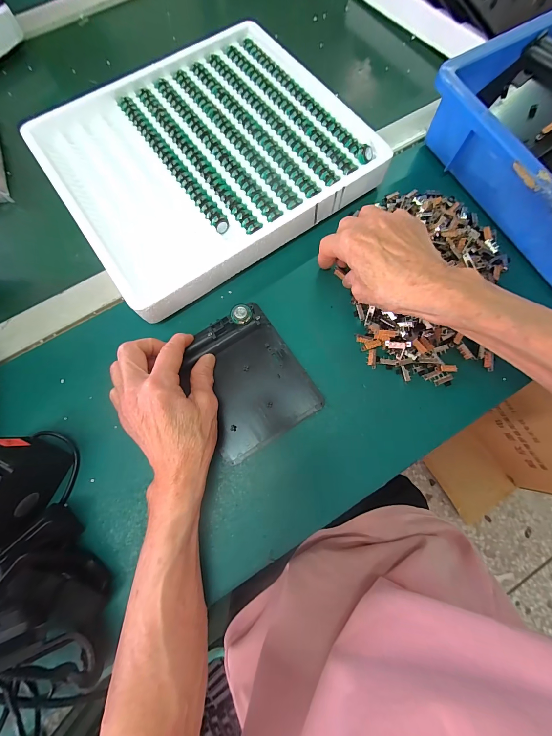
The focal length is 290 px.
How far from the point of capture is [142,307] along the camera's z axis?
10.49 inches

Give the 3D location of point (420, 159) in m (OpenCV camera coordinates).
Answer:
(0.182, -0.262, 0.362)

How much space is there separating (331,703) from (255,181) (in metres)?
0.456

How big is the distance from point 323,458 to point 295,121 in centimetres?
37.8

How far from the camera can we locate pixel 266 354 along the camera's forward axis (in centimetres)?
29.3

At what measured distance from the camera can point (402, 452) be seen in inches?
10.74

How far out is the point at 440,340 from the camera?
0.293 meters

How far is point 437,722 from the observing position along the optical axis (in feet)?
0.515

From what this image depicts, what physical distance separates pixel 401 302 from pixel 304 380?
11.5 cm

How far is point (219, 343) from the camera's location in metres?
0.287

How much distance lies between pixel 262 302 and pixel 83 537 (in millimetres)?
279

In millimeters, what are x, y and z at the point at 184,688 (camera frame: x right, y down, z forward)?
(-65, 229, 206)

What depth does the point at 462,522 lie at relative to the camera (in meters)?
0.934

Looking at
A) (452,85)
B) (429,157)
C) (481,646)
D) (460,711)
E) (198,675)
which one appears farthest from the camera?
(429,157)

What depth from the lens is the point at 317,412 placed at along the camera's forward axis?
0.284 m

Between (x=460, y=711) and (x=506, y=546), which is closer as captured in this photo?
(x=460, y=711)

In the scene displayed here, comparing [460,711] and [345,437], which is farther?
[345,437]

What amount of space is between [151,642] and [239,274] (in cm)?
31.6

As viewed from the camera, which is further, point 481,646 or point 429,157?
point 429,157

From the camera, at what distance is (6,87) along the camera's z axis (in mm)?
392

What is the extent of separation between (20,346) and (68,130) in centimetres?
26.4

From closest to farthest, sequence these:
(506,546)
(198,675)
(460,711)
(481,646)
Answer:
(460,711), (481,646), (198,675), (506,546)

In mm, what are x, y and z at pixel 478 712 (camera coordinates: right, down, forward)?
(107, 181, 152)
